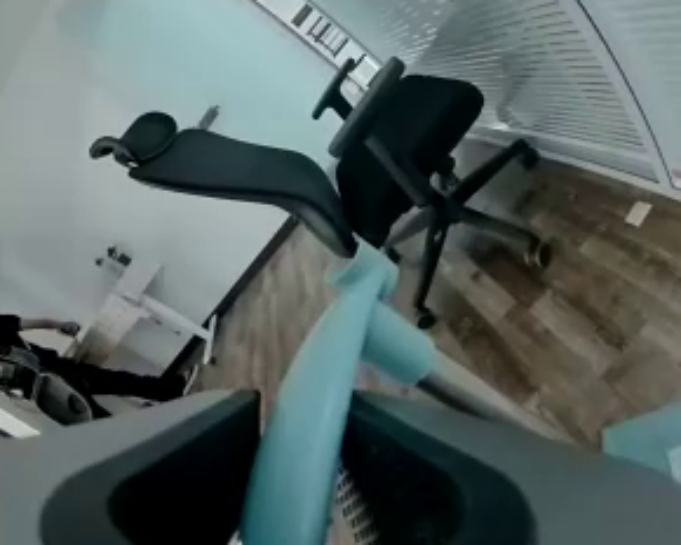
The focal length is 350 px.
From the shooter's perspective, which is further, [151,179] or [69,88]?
[69,88]

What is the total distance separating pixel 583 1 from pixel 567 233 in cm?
61.0

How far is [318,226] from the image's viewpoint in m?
0.885

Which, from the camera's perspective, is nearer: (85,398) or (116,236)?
(85,398)

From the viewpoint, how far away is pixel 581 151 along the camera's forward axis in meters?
0.890

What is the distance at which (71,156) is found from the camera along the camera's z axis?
215.7 cm

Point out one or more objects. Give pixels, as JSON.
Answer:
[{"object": "handle", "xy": [308, 452]}]

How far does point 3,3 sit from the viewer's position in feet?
4.957

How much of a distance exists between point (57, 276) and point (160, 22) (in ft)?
7.456

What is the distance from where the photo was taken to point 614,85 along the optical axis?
0.553 meters

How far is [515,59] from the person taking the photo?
75.5 cm

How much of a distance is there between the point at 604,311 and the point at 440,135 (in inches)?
21.66

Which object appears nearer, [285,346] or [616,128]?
[616,128]

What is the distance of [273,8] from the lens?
2.097 metres

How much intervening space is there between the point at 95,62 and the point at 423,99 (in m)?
2.451

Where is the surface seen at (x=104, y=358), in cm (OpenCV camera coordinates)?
(-170.9, 68.2, 228.6)

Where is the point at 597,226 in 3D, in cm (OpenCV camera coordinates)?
(66.9, -9.9, 82.1)

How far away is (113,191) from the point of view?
2.341m
